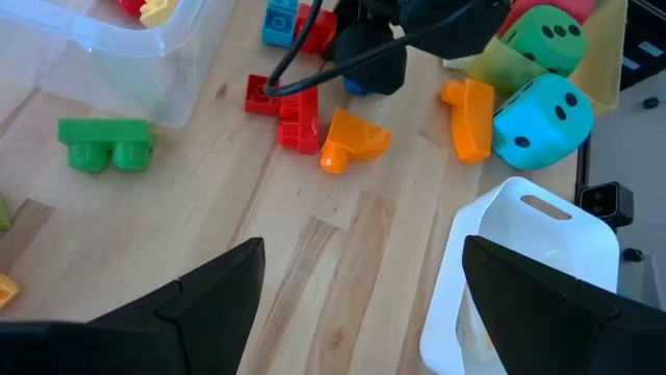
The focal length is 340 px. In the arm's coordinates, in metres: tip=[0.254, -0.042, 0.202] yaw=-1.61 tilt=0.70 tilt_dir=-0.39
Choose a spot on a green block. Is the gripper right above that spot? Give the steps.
Green block: pixel (104, 143)
Where the gripper would land: (283, 278)
Gap right in the picture ≈ -0.156 m
Gap up in the picture ≈ 0.105 m
Picture right, in the arm's axes = (cos(yaw), sin(yaw)) = (cos(-1.61), sin(-1.61)) = (-0.039, -0.999)
Picture up, in the arm's axes = (-sin(yaw), cos(yaw)) = (0.999, -0.039)
Move = gap right * picture right + gap up * picture up = -0.156 * (-0.039, -0.999) + 0.105 * (0.999, -0.039) = (0.111, 0.152) m
Target = tip + move = (0.254, -0.042) + (0.111, 0.152) = (0.365, 0.110) m
Distance to move = sqrt(0.111^2 + 0.152^2) = 0.188 m
Lined up (within 0.02 m)? 0.188 >= 0.02, so no
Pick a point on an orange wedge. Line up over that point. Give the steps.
Orange wedge: pixel (354, 140)
Where the gripper would land: (283, 278)
Gap right in the picture ≈ 0.060 m
Gap up in the picture ≈ 0.132 m
Picture right, in the arm's axes = (cos(yaw), sin(yaw)) = (cos(-1.61), sin(-1.61)) = (-0.039, -0.999)
Picture up, in the arm's axes = (-sin(yaw), cos(yaw)) = (0.999, -0.039)
Move = gap right * picture right + gap up * picture up = 0.060 * (-0.039, -0.999) + 0.132 * (0.999, -0.039) = (0.130, -0.065) m
Target = tip + move = (0.254, -0.042) + (0.130, -0.065) = (0.384, -0.107) m
Distance to move = sqrt(0.130^2 + (-0.065)^2) = 0.145 m
Already lined up (within 0.02 m)? 0.145 >= 0.02, so no
